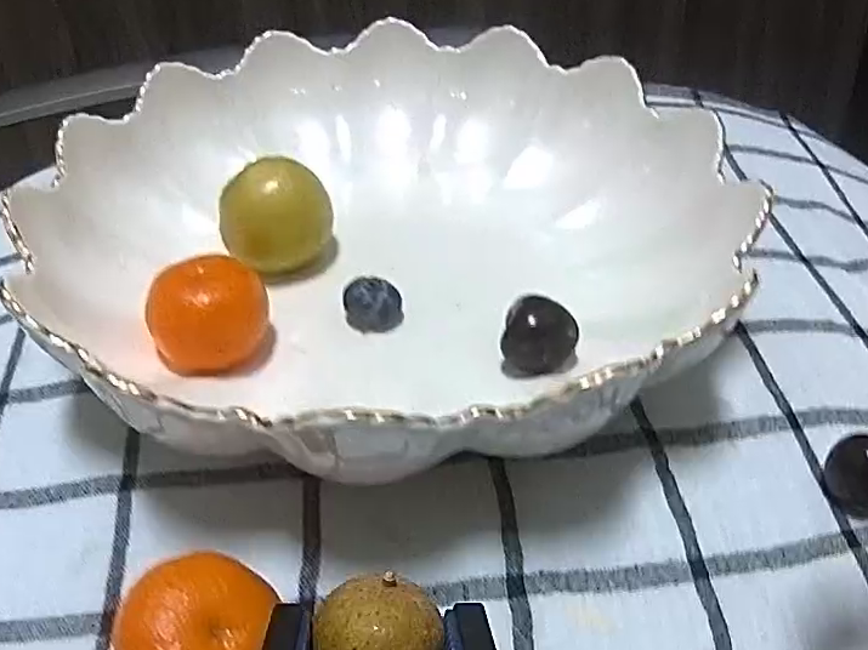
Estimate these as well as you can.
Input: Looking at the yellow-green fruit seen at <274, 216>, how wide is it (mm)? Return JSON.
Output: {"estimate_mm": 46}
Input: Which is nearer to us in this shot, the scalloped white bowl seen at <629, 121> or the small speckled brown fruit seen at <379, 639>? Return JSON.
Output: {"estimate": "small speckled brown fruit"}
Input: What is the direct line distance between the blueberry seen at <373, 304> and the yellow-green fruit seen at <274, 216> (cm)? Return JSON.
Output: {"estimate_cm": 5.5}
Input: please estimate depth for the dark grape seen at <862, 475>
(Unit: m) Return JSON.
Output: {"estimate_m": 0.208}
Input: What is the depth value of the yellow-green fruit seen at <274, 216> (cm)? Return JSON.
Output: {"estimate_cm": 28.1}
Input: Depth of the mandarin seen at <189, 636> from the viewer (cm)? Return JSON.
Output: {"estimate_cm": 17.0}
